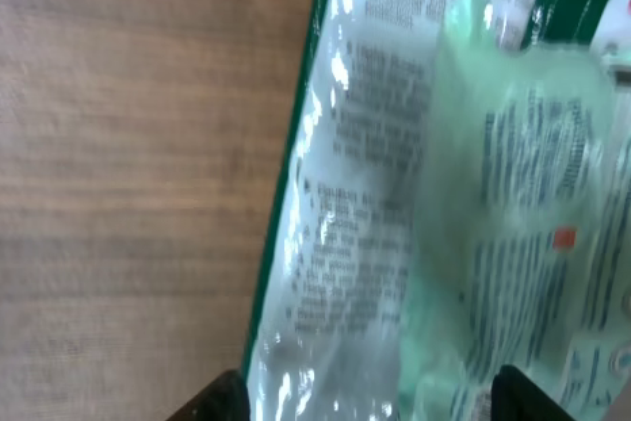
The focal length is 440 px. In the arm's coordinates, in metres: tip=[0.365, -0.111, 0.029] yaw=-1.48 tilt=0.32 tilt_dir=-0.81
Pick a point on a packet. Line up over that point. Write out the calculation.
Packet: pixel (321, 364)
Spot straight below the gripper: (344, 337)
Offset right in the picture ≈ -0.007 m
Offset up in the picture ≈ -0.007 m
Picture right, in the arm's axes = (cos(yaw), sin(yaw)) = (cos(-1.48), sin(-1.48)) = (0.091, -0.996)
Picture up, in the arm's axes = (-sin(yaw), cos(yaw)) = (0.996, 0.091)
Move = offset right * picture right + offset up * picture up = -0.007 * (0.091, -0.996) + (-0.007) * (0.996, 0.091) = (-0.008, 0.006) m
New position = tip + move = (0.365, -0.111) + (-0.008, 0.006) = (0.357, -0.105) m
Length of the move = sqrt((-0.008)^2 + 0.006^2) = 0.010 m
Lined up already (within 0.02 m)? 0.010 < 0.02, so yes
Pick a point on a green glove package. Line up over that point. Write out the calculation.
Green glove package: pixel (511, 114)
Spot straight below the gripper: (344, 337)
Offset right in the picture ≈ 0.025 m
Offset up in the picture ≈ 0.059 m
Picture right, in the arm's axes = (cos(yaw), sin(yaw)) = (cos(-1.48), sin(-1.48)) = (0.091, -0.996)
Picture up, in the arm's axes = (-sin(yaw), cos(yaw)) = (0.996, 0.091)
Move = offset right * picture right + offset up * picture up = 0.025 * (0.091, -0.996) + 0.059 * (0.996, 0.091) = (0.061, -0.020) m
New position = tip + move = (0.365, -0.111) + (0.061, -0.020) = (0.426, -0.131) m
Length of the move = sqrt(0.061^2 + (-0.020)^2) = 0.064 m
Lined up already (within 0.02 m)? 0.064 >= 0.02, so no
